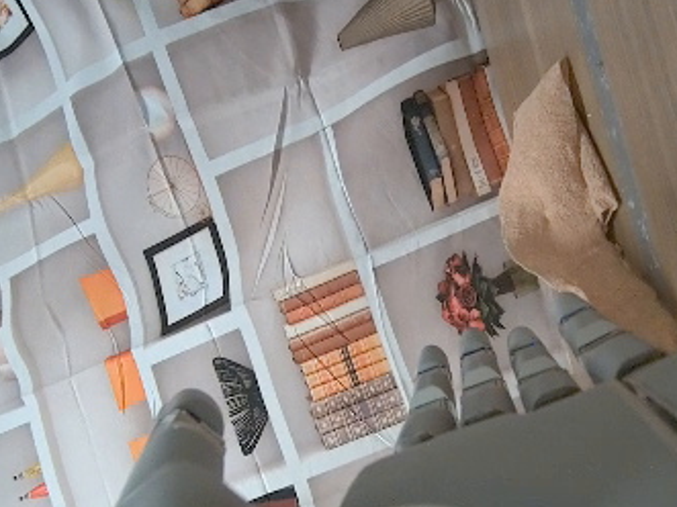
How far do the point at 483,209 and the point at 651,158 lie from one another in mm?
307

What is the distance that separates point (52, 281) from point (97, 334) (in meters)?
0.084

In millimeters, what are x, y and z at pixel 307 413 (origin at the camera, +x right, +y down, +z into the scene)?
(-33, 174, 533)

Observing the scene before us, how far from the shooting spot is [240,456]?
0.549m

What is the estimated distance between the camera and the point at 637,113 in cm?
20.6

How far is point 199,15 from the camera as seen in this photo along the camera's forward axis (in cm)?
59.7

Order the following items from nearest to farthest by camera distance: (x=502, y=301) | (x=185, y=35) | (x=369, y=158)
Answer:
(x=502, y=301)
(x=369, y=158)
(x=185, y=35)

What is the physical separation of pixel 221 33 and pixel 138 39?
9.9cm

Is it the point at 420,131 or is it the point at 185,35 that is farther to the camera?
the point at 185,35

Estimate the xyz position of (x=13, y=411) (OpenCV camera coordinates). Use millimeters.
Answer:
(-401, 187, 633)

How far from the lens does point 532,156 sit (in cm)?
28.1

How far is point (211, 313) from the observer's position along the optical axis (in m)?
0.574

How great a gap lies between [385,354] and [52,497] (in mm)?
450

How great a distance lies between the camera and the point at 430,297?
1.684 feet

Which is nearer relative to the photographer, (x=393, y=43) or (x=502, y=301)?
(x=502, y=301)

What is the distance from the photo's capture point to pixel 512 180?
298 millimetres

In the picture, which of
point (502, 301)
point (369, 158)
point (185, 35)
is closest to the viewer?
point (502, 301)

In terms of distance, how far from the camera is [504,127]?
0.501m

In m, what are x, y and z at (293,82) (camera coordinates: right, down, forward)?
(-0.048, -0.185, 0.580)

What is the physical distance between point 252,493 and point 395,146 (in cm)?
41.1

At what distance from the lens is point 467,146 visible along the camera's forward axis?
0.519m

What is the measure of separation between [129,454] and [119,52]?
444 mm
